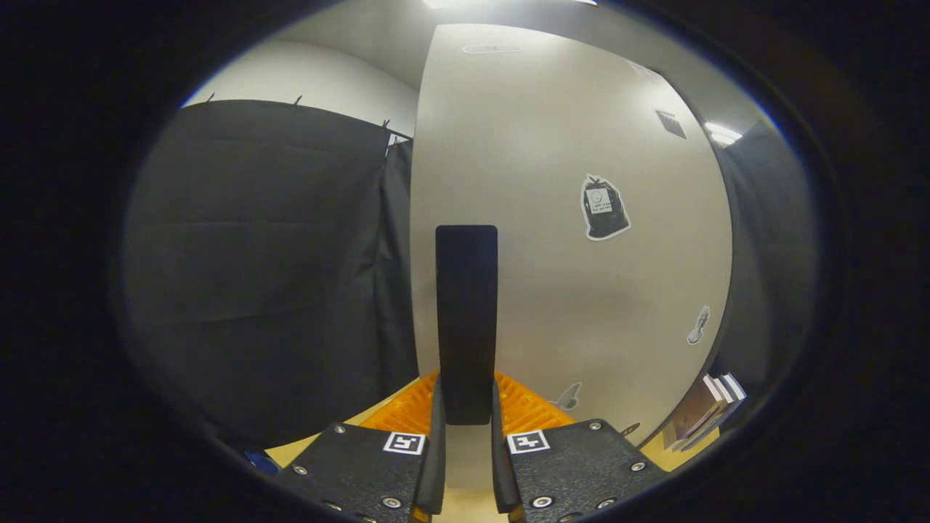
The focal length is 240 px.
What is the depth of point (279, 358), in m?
0.653
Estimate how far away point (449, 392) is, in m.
0.121
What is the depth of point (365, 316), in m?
0.982
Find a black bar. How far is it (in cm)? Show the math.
Position in the image: (466, 242)
Opposite edges: (438, 325), (495, 325)
Size in the image = 495 - 438 = 57 px
Real size ~ 2.9 cm
Depth = focal length * real size / size in the image = 240 * 2.9 / 57 = 12.2 cm
